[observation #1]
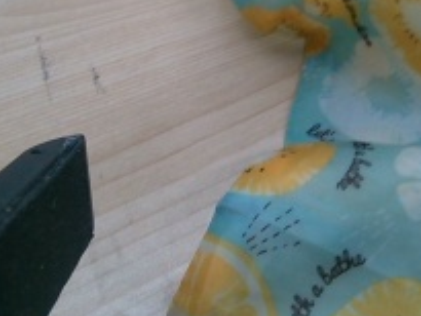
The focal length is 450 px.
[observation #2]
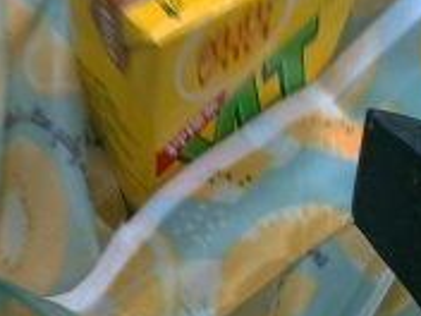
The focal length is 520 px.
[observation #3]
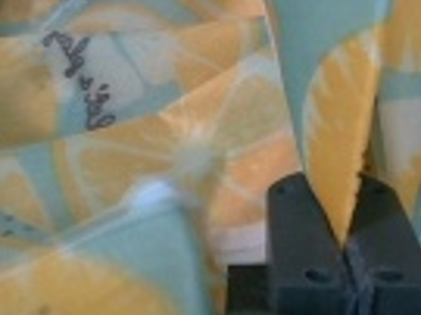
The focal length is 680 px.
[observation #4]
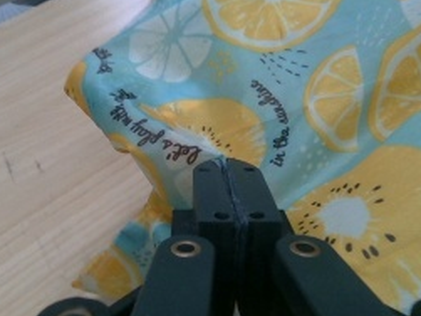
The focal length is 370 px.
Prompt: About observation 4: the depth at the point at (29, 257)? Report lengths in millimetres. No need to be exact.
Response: 214

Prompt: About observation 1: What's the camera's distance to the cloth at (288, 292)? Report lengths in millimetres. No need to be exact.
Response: 121

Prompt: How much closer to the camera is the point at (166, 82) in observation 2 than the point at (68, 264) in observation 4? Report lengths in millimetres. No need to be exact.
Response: 94

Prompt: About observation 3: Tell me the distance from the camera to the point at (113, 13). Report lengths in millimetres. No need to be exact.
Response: 169

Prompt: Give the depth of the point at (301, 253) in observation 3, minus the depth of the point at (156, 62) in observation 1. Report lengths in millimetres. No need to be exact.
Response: -112

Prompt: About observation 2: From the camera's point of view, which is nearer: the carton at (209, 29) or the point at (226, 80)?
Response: carton at (209, 29)

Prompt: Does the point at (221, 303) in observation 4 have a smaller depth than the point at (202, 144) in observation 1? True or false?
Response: True

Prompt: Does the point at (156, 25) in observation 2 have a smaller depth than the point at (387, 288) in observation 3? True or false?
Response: False

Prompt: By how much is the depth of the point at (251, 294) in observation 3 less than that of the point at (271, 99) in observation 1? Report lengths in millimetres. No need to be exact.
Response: 92

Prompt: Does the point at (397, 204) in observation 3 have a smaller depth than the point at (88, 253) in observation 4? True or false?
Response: True

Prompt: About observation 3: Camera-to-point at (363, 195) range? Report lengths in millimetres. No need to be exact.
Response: 99

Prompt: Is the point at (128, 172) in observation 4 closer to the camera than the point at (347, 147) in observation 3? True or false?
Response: False

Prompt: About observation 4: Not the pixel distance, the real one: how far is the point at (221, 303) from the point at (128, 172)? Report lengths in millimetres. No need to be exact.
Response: 183

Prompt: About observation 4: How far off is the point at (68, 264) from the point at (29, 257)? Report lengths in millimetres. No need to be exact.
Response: 28

